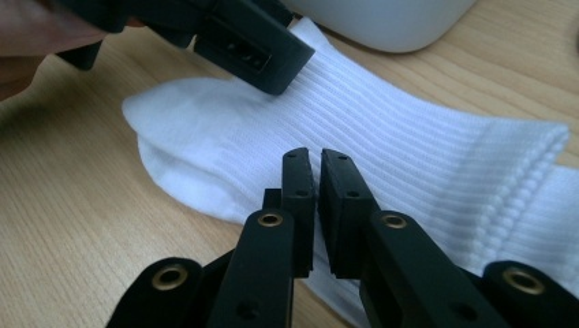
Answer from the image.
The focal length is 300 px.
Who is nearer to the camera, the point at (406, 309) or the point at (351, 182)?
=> The nearer one is the point at (406, 309).
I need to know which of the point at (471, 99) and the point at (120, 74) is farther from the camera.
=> The point at (120, 74).
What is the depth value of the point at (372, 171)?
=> The depth is 0.117 m.
